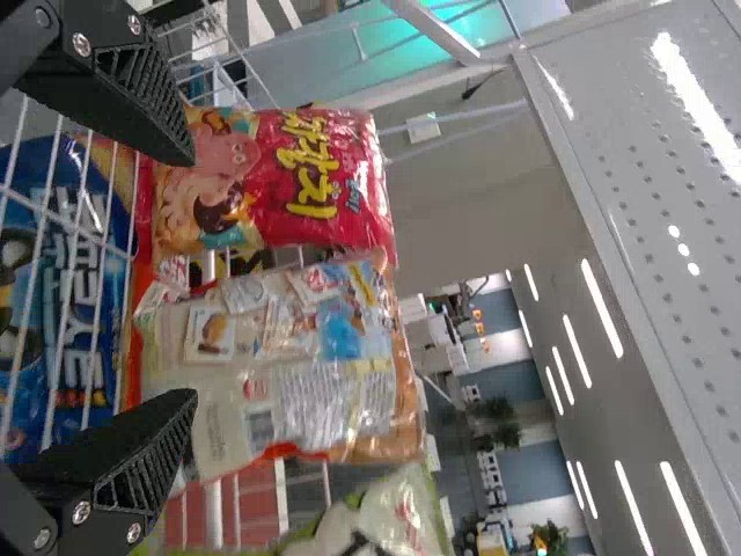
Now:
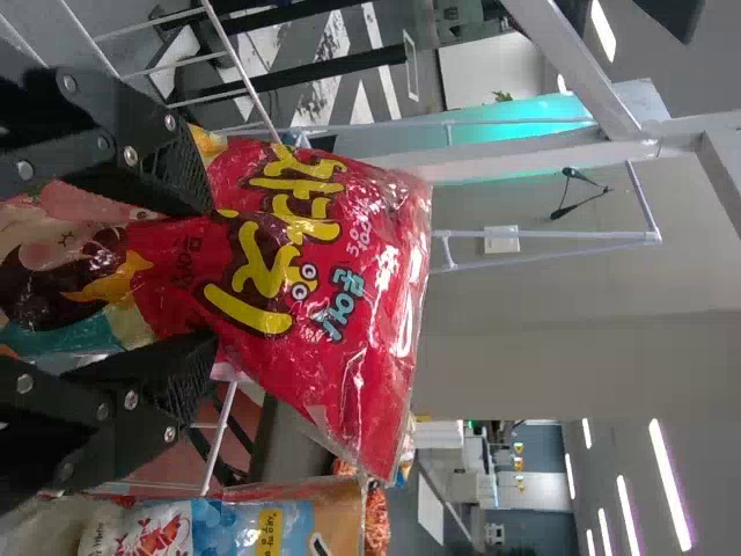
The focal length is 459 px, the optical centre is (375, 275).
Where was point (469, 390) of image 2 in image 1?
[423, 266]
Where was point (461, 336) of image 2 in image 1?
[406, 221]
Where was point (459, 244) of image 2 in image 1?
[389, 141]
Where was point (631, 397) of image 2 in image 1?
[553, 240]
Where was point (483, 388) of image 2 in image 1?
[434, 261]
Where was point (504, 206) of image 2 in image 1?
[420, 97]
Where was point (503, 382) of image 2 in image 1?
[449, 252]
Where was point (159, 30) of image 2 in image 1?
out of view
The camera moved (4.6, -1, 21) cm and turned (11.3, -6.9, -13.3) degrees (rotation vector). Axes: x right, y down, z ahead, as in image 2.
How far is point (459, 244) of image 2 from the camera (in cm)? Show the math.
Match in image 1: (389, 141)
Lens distortion: small
Without the rotation = (389, 141) rotated by (-11.3, 6.9, 13.3) degrees = (463, 246)
Parallax in x = 463 - 459 = 4 px, too small to triangulate
Estimated depth ≈ 156.9 cm
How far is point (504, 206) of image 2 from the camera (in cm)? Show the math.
Match in image 1: (420, 97)
Lens distortion: small
Without the rotation = (420, 97) rotated by (-11.3, 6.9, 13.3) degrees = (501, 212)
Parallax in y = 212 - 206 = 6 px, too small to triangulate
Estimated depth ≈ 164.2 cm
